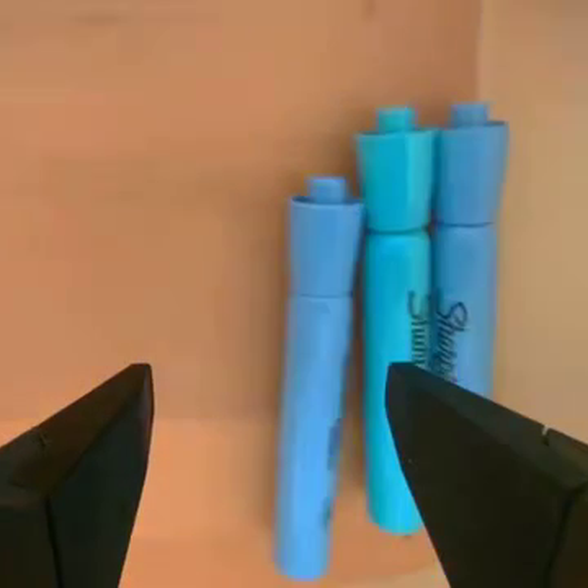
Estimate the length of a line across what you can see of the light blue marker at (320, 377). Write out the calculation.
True span ≈ 1.6 cm
Edge pixels: (285, 376), (344, 379)
Span in the image = √((344 − 285)² + (379 − 376)²) = 59 px
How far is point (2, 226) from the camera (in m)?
0.135
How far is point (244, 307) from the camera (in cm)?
15.0
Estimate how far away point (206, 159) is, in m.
0.134
